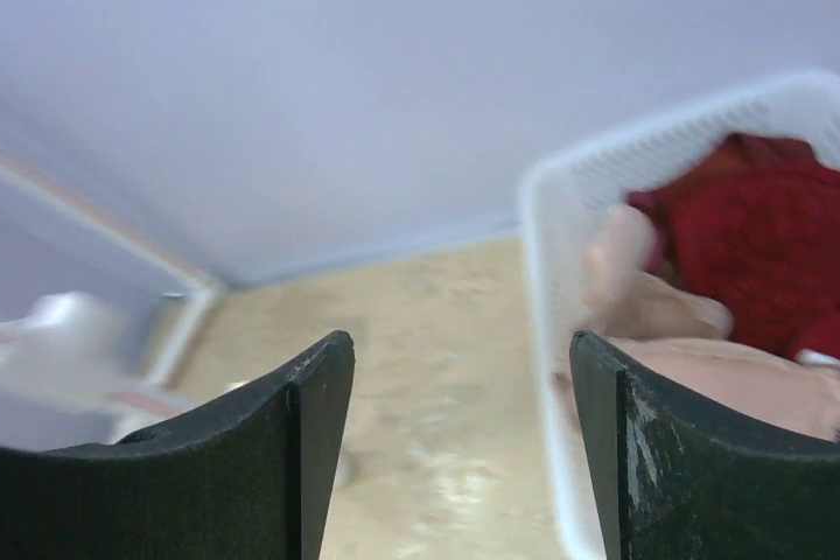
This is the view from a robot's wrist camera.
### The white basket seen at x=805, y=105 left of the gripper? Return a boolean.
False

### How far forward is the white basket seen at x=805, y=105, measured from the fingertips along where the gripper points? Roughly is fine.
Roughly 28 centimeters.

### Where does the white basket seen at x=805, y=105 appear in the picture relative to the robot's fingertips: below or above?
Above.

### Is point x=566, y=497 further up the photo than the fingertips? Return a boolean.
False.

